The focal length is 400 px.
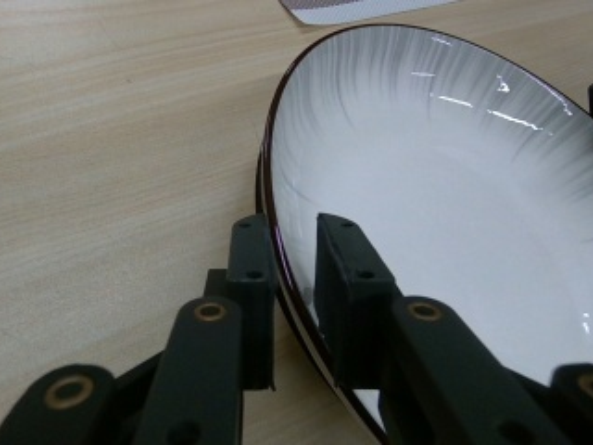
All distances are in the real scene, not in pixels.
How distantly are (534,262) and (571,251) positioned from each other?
0.059ft

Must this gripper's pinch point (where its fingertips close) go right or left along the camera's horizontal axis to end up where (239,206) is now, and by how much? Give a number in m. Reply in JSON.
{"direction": "left", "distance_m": 0.023}

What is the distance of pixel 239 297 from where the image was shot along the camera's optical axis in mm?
75

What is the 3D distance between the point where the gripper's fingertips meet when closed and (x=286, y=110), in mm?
58

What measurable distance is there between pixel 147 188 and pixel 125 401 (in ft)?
0.364

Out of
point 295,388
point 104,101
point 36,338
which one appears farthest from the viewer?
point 104,101

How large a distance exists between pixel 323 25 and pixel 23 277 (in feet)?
0.656

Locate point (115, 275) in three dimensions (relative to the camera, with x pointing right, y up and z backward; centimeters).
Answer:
(-6.5, -1.9, -13.9)

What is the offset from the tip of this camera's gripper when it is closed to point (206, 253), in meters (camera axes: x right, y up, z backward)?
(-0.034, -0.004, -0.040)

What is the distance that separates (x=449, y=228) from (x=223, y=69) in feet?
0.431

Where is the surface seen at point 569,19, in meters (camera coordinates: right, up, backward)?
(0.209, 0.156, -0.327)

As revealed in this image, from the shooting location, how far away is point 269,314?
7.8 centimetres

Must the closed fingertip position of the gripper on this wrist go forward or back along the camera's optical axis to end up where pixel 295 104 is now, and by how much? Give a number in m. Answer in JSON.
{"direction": "forward", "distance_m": 0.039}

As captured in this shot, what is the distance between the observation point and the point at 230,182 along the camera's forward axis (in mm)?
170

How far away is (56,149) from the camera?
0.495 ft

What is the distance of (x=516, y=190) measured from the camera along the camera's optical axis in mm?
205

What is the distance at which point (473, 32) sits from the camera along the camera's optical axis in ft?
0.913

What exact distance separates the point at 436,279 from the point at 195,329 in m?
0.138

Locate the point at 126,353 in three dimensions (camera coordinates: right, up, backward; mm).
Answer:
(-57, -44, -130)

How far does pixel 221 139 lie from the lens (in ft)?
0.583

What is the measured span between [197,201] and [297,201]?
1.72 inches

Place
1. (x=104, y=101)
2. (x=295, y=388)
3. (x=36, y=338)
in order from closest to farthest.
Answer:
(x=36, y=338) < (x=295, y=388) < (x=104, y=101)

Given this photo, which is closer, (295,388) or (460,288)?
(295,388)

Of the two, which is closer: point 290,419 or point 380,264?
point 380,264

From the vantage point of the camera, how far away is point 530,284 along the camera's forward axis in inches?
7.60

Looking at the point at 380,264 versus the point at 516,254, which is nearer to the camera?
the point at 380,264

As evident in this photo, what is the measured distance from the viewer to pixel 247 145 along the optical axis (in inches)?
7.12
